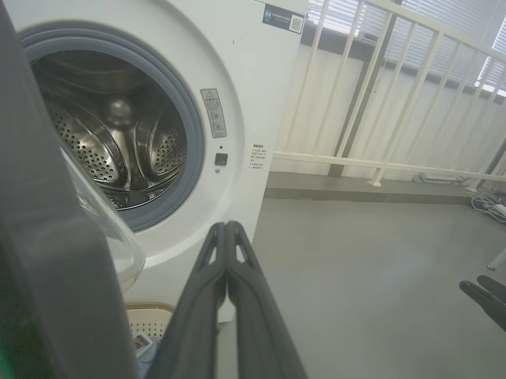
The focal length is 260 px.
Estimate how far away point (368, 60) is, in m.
1.333
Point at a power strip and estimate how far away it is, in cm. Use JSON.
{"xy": [499, 207], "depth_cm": 158.3}
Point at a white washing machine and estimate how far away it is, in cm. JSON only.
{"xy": [194, 56], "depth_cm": 37.0}
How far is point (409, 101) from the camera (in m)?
1.440
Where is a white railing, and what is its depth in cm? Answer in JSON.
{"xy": [452, 141], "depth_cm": 162.7}
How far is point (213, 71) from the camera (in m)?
0.387
